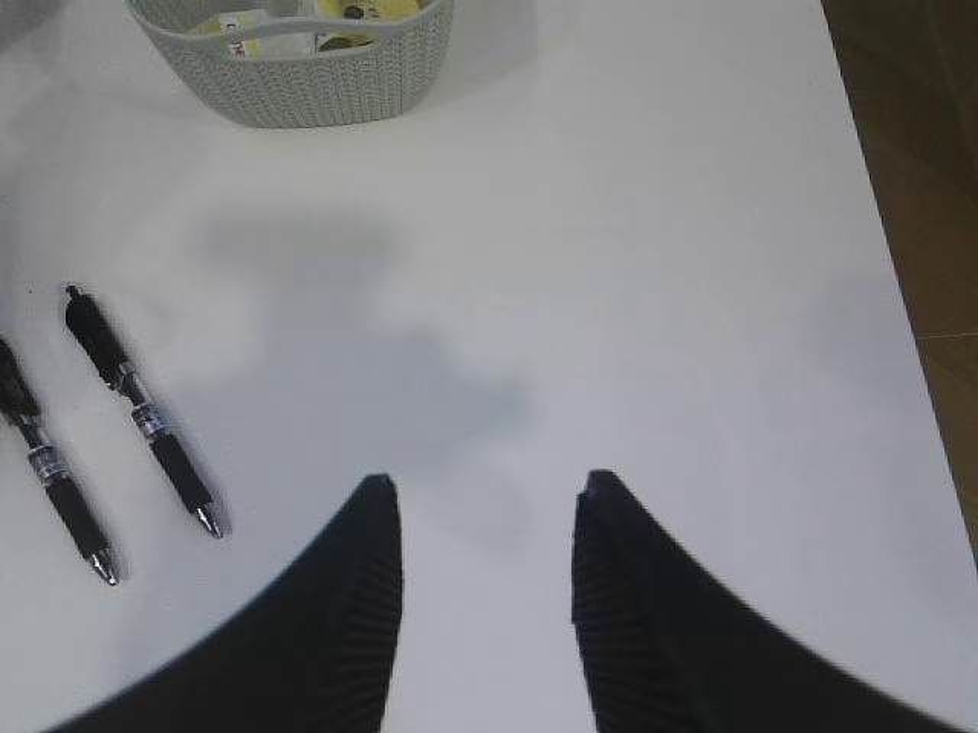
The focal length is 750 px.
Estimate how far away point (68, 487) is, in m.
0.344
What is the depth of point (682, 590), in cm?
8.3
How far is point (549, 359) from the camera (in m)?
0.382
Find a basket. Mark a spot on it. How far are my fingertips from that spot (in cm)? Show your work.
Where the fingertips would meet: at (484, 494), depth ~ 12.1 cm
Basket: at (306, 69), depth ~ 34.7 cm
Ahead = object depth - fingertip depth = 34.7 - 12.1 = 22.6 cm
Right of the fingertips ~ -8.4 cm
Down from the fingertips ~ -14.9 cm
Total distance = sqrt(ahead**2 + right**2 + down**2) = sqrt(22.6**2 + (-8.4)**2 + (-14.9)**2) = 28.3 cm
